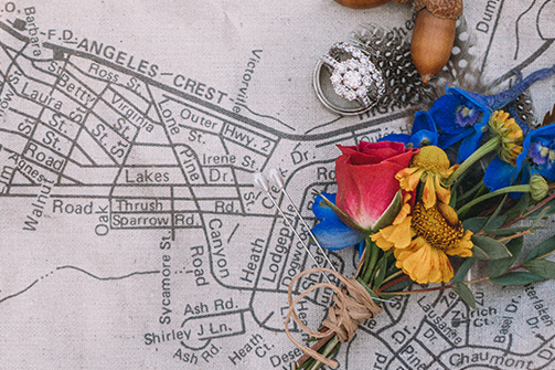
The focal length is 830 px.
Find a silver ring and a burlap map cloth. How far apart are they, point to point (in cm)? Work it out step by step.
Silver ring: at (348, 80), depth ≈ 24.9 cm
Burlap map cloth: at (117, 152), depth ≈ 26.3 cm
Difference across the image ≈ 7.4 cm
Depth difference = 26.3 - 24.9 = 1.4 cm
Distance = sqrt(difference across the image^2 + depth difference^2) = sqrt(7.4^2 + 1.4^2) = 7.5 cm
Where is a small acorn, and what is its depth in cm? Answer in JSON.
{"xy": [435, 30], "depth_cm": 25.2}
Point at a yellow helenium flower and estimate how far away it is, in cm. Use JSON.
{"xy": [426, 241], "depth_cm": 22.7}
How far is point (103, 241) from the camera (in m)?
0.26
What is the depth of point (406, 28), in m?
0.26
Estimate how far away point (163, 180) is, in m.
0.26
